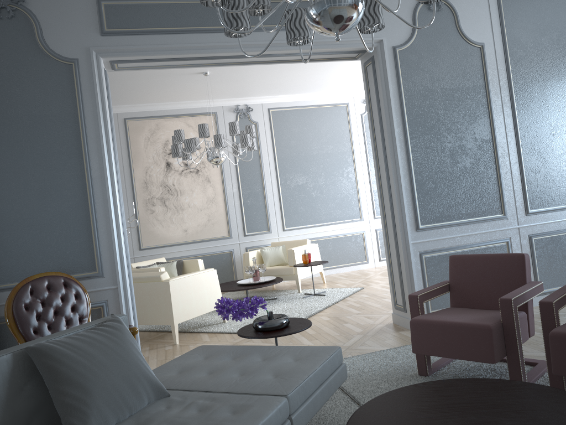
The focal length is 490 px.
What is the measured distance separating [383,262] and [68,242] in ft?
17.7

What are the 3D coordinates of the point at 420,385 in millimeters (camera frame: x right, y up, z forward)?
(564, -742, 2005)

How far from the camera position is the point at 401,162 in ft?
12.3

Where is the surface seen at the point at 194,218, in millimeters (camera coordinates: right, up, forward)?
(-1251, -212, 6955)

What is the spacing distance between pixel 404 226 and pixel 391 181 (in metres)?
0.37

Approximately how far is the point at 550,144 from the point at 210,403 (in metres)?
3.65

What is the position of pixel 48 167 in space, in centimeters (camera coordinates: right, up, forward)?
(-151, 23, 315)

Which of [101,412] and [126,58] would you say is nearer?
[101,412]

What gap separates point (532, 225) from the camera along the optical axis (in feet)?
13.2

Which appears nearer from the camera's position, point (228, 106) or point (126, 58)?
point (126, 58)

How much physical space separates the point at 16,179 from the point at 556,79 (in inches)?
167

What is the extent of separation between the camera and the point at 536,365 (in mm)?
2628

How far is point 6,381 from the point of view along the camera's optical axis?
60.4 inches

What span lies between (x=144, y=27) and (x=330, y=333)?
8.78 ft

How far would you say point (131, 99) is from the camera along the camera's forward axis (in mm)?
6494

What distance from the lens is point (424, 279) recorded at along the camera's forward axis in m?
3.76

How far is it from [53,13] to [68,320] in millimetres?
1968

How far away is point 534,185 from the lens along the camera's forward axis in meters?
4.05

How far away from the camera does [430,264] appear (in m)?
3.78

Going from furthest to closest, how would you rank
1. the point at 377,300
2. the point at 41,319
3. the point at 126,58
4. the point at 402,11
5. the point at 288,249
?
the point at 288,249 → the point at 377,300 → the point at 402,11 → the point at 126,58 → the point at 41,319

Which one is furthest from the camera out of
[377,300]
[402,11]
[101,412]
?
[377,300]

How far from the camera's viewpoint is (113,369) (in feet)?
5.55

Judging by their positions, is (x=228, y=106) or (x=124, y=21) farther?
(x=228, y=106)
